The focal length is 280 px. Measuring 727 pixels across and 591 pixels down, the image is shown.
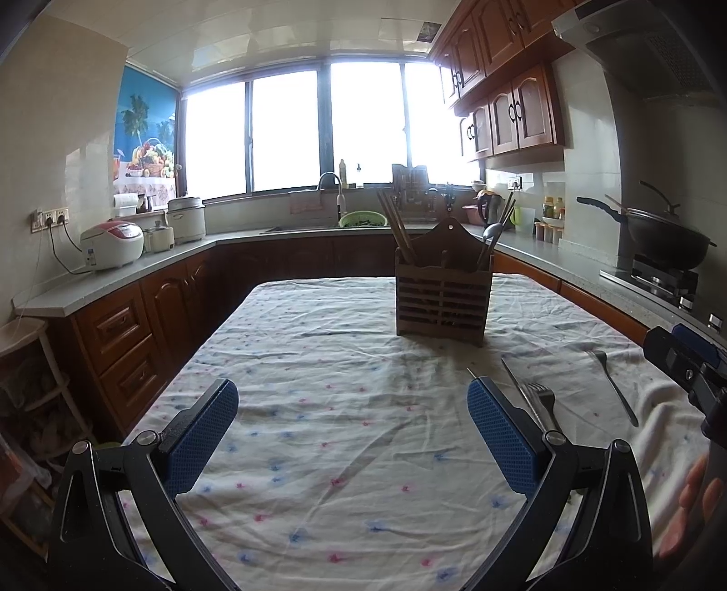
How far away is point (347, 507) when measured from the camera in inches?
6.70

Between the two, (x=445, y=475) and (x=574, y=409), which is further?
(x=574, y=409)

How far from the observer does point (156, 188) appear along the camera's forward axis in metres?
1.723

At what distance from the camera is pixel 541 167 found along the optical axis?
1.250 meters

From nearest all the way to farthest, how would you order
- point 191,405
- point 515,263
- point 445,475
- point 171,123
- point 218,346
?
point 445,475 → point 191,405 → point 218,346 → point 515,263 → point 171,123

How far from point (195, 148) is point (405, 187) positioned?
1879 mm

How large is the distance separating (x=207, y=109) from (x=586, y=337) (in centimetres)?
289.4

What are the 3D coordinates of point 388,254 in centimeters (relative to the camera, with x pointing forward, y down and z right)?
(155.3, -24.5, 21.8)

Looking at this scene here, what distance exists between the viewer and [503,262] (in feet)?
3.263

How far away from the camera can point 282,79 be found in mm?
1827

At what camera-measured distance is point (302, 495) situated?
0.592ft

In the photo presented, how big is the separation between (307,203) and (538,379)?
1.952 meters

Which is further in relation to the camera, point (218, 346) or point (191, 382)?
point (218, 346)

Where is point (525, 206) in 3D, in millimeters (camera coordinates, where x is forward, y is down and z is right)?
(1515, -604, 1152)

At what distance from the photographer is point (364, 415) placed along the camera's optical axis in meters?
0.273

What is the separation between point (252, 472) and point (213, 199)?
7.825 feet

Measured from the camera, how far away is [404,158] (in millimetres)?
2047

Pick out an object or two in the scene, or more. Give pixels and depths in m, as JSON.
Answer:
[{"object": "holder", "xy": [443, 296], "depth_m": 0.396}]
